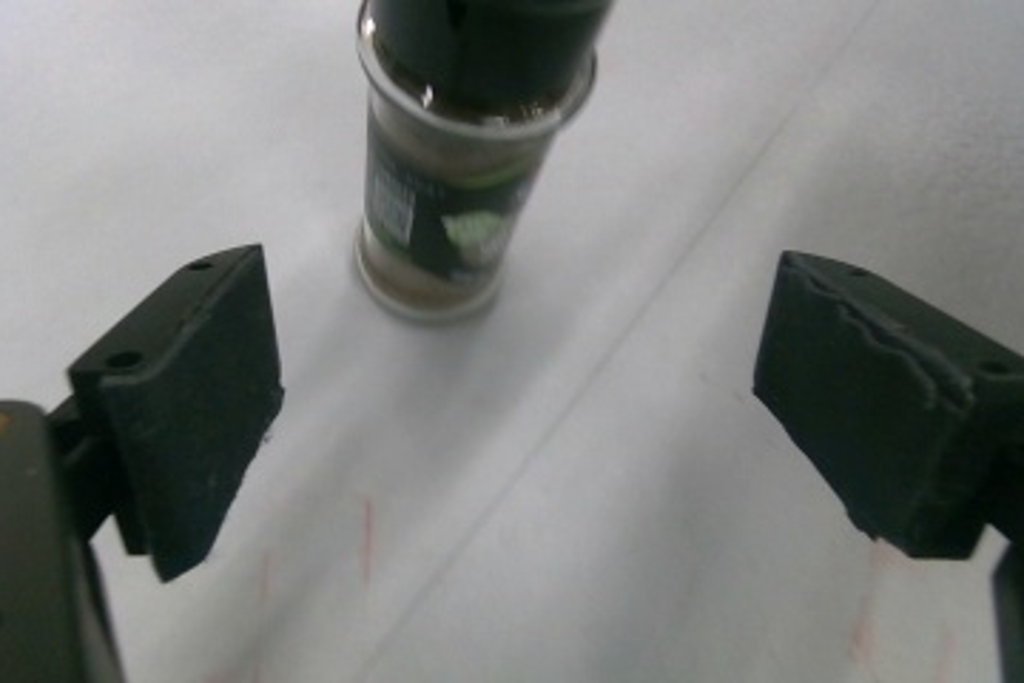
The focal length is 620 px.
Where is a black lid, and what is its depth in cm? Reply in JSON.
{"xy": [496, 49], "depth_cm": 8.8}
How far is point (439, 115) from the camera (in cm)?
10.0
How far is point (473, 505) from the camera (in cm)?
15.0
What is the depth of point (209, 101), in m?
0.18
